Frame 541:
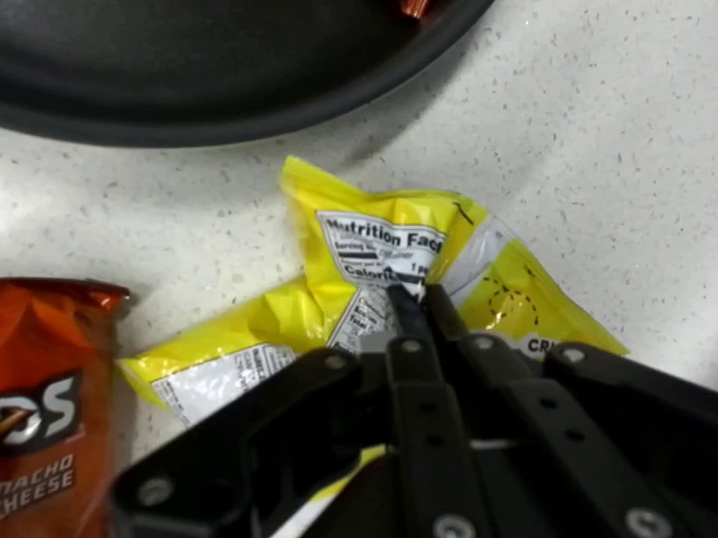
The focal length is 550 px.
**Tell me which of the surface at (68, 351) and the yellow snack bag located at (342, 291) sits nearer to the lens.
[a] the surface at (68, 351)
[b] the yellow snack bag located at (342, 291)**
[a]

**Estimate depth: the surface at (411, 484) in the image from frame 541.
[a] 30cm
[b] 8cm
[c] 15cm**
[b]

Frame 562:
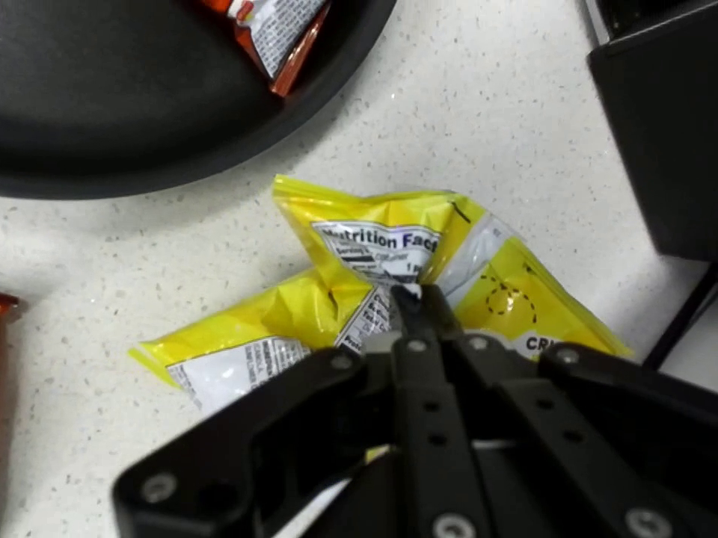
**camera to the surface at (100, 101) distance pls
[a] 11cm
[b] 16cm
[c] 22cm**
[c]

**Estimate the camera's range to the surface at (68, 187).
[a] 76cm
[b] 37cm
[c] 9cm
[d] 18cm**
[d]

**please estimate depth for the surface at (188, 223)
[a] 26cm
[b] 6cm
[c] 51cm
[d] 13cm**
[a]

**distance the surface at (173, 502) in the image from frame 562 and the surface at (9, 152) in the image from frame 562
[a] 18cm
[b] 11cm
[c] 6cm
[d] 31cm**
[a]

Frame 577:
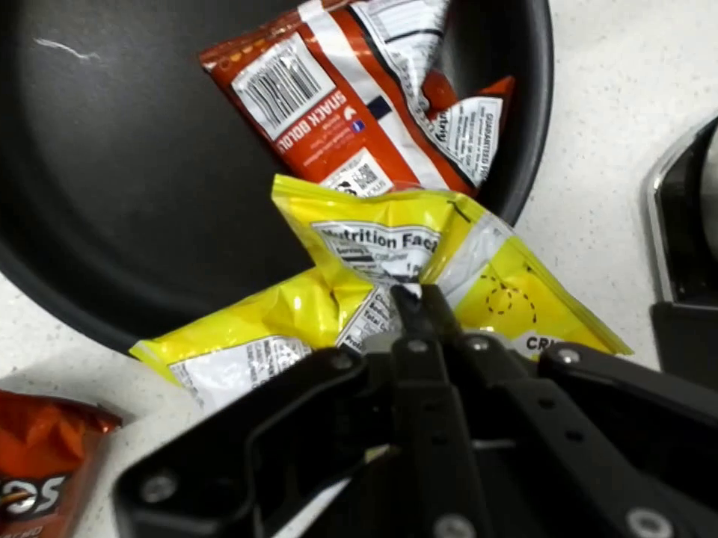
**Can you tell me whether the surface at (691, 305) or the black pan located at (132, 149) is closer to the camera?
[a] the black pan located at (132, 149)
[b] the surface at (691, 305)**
[a]

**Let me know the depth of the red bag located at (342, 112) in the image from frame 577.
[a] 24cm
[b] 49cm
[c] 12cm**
[a]

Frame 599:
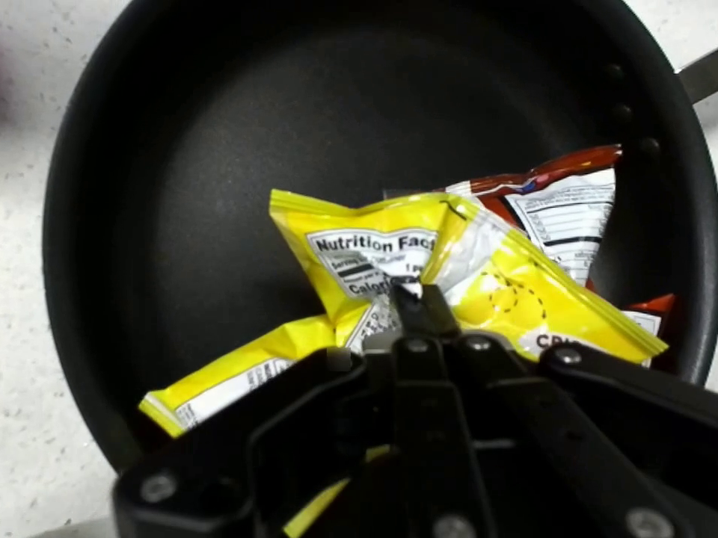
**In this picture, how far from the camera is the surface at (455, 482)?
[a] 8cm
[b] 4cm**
[a]

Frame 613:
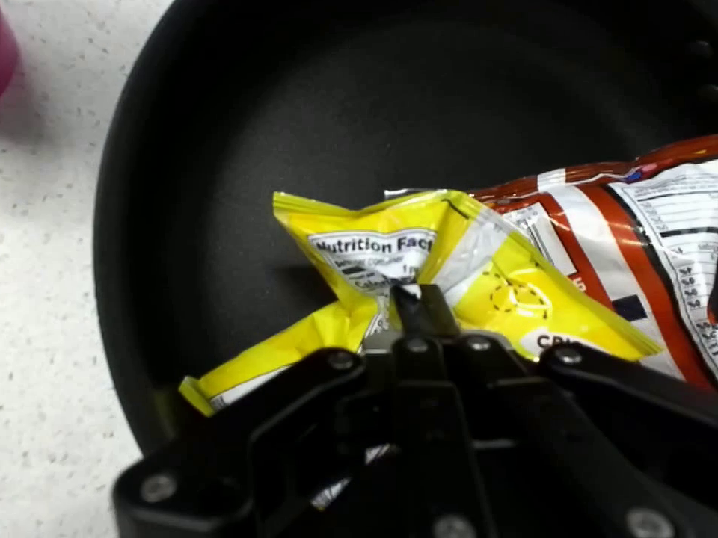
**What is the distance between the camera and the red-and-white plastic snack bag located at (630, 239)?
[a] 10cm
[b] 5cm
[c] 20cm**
[c]

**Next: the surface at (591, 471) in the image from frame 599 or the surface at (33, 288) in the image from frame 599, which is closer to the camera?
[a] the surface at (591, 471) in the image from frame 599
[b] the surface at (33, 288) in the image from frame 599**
[a]

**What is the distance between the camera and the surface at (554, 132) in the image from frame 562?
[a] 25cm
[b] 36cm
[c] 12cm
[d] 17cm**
[b]

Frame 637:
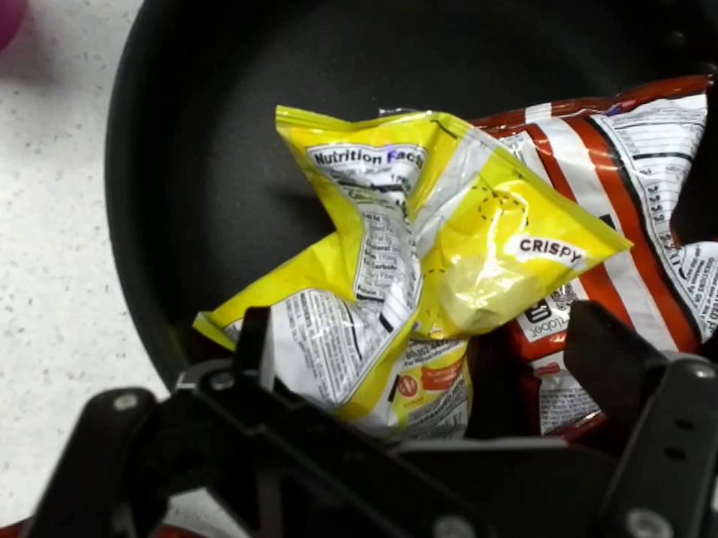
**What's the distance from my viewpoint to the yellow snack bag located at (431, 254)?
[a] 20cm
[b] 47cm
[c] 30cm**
[a]

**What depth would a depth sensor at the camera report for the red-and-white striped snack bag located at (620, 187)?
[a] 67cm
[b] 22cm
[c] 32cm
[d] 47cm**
[b]

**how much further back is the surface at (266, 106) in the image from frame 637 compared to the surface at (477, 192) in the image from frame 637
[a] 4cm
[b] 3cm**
[a]

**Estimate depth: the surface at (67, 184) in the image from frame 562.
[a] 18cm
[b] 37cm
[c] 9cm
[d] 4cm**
[a]

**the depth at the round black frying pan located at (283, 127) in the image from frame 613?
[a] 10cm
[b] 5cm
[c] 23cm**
[c]

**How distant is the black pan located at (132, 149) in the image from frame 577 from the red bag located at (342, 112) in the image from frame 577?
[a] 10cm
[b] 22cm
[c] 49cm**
[a]

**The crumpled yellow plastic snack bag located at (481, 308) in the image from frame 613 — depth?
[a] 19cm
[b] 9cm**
[a]

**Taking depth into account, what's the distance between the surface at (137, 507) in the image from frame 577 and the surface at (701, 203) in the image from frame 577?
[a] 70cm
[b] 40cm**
[b]

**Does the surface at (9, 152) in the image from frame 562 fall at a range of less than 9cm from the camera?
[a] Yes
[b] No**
[b]

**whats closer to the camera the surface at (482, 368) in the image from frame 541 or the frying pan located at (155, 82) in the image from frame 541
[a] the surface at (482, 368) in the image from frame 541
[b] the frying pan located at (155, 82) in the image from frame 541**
[a]

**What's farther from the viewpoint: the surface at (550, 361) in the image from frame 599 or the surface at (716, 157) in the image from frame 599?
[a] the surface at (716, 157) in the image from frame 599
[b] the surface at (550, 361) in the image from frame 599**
[a]

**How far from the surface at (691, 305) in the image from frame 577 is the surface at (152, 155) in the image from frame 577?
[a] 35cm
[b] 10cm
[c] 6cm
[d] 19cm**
[a]

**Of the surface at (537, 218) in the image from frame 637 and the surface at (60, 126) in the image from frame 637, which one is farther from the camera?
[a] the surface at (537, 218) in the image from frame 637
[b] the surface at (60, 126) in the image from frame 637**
[b]

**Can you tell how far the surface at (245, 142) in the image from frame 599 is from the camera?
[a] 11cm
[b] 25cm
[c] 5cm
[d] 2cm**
[b]

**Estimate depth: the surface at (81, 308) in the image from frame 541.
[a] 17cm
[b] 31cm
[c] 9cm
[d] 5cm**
[a]

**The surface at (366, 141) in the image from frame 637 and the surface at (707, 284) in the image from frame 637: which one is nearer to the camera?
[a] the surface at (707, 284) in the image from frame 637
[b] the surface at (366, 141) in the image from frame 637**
[b]

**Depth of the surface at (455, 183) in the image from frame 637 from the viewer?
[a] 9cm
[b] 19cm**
[b]

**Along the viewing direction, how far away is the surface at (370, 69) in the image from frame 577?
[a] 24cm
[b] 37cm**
[a]

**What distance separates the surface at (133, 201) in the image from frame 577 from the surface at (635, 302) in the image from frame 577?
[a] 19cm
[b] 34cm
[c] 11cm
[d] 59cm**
[b]

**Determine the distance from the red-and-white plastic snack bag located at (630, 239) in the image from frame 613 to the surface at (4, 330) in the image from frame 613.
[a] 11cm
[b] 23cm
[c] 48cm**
[b]

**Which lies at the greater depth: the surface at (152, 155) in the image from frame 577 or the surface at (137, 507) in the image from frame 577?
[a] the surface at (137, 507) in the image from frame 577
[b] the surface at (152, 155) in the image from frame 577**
[b]

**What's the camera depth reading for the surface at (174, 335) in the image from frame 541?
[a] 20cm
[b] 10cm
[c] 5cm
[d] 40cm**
[a]

